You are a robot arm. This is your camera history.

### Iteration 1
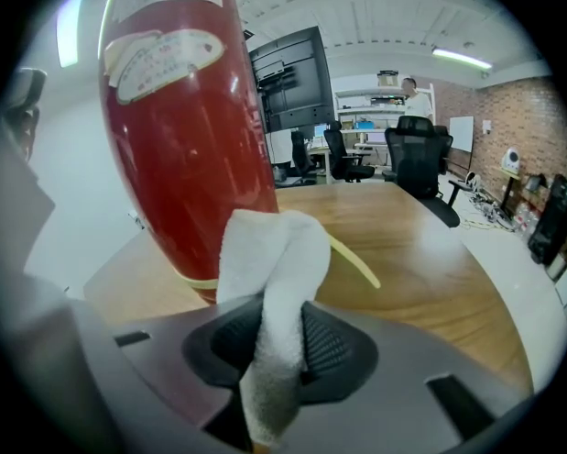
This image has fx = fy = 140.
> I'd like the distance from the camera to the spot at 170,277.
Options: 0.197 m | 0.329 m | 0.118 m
0.197 m
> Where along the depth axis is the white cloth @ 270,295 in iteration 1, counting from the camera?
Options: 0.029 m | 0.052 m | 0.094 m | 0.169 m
0.094 m

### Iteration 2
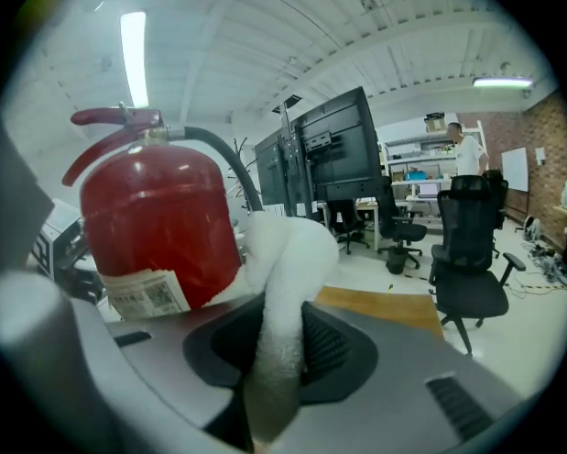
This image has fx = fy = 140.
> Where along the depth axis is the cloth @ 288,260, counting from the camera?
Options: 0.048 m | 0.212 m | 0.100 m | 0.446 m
0.100 m

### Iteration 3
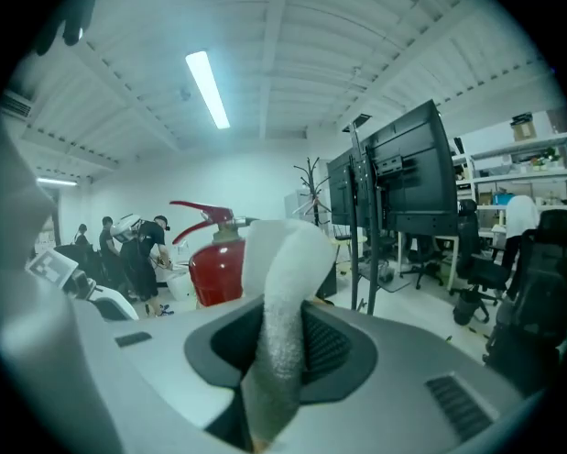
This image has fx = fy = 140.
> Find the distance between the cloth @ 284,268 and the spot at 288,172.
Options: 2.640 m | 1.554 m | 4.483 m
2.640 m
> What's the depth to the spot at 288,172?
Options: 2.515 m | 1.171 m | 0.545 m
2.515 m
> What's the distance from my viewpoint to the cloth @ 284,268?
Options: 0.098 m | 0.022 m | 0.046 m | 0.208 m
0.098 m

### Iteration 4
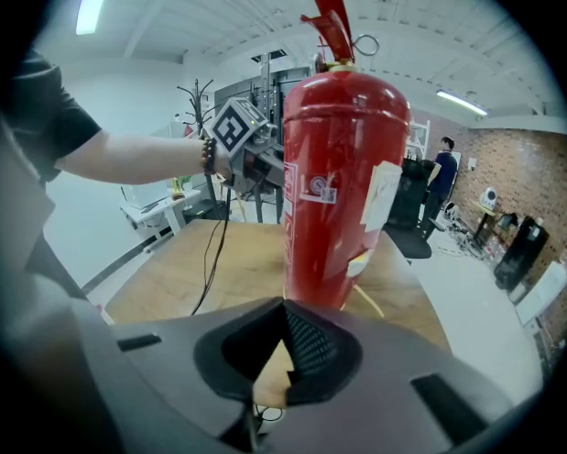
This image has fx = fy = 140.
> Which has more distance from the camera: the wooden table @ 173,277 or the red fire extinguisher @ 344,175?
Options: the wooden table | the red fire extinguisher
the wooden table
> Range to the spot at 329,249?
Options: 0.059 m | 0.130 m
0.130 m
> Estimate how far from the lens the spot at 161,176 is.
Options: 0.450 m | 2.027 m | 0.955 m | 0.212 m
0.212 m
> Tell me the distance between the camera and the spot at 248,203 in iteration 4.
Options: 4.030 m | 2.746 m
2.746 m
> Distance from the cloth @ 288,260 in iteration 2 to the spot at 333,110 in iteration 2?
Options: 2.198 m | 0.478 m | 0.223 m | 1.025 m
1.025 m
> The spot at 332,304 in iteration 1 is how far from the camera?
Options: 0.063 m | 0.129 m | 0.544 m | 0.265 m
0.129 m
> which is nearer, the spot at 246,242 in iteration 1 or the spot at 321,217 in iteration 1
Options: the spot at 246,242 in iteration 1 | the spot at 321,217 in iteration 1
the spot at 246,242 in iteration 1
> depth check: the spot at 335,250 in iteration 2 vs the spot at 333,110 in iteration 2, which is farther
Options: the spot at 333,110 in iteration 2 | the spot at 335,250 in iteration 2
the spot at 333,110 in iteration 2
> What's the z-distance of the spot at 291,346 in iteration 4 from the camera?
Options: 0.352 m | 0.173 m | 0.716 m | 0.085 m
0.085 m
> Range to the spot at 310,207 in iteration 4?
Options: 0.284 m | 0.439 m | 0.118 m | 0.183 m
0.118 m
